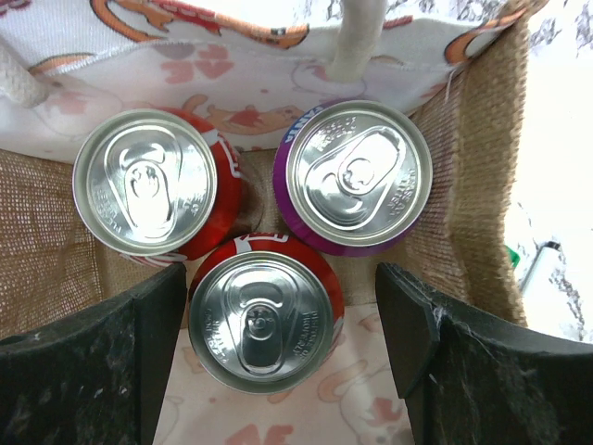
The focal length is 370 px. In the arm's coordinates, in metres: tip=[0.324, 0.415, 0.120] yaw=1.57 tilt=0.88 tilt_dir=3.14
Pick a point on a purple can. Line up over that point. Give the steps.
Purple can: at (357, 176)
Spot straight below the gripper: (281, 268)
Offset right in the image ≈ 0.029 m
Offset up in the image ≈ 0.036 m
Image right, in the arm's axes = (cos(yaw), sin(yaw)) = (cos(1.57), sin(1.57)) = (0.001, 1.000)
Image up, in the arm's axes = (-sin(yaw), cos(yaw)) = (-1.000, 0.001)
Move = offset right × image right + offset up × image up = 0.029 × (0.001, 1.000) + 0.036 × (-1.000, 0.001) = (-0.036, 0.029) m
Target = tip + move = (0.324, 0.415) + (-0.036, 0.029) = (0.288, 0.444) m
Length of the move = √((-0.036)² + 0.029²) = 0.046 m
Lined up to begin with (within 0.02 m)? 0.046 ≥ 0.02, so no
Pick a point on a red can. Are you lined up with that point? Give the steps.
Red can: at (262, 320)
Spot straight below the gripper: (281, 268)
Offset right in the image ≈ -0.006 m
Offset up in the image ≈ -0.017 m
Image right, in the arm's axes = (cos(yaw), sin(yaw)) = (cos(1.57), sin(1.57)) = (0.001, 1.000)
Image up, in the arm's axes = (-sin(yaw), cos(yaw)) = (-1.000, 0.001)
Move = offset right × image right + offset up × image up = -0.006 × (0.001, 1.000) + (-0.017) × (-1.000, 0.001) = (0.017, -0.006) m
Target = tip + move = (0.324, 0.415) + (0.017, -0.006) = (0.341, 0.409) m
Length of the move = √(0.017² + (-0.006)²) = 0.018 m
Lined up (within 0.02 m)? 0.018 < 0.02, so yes
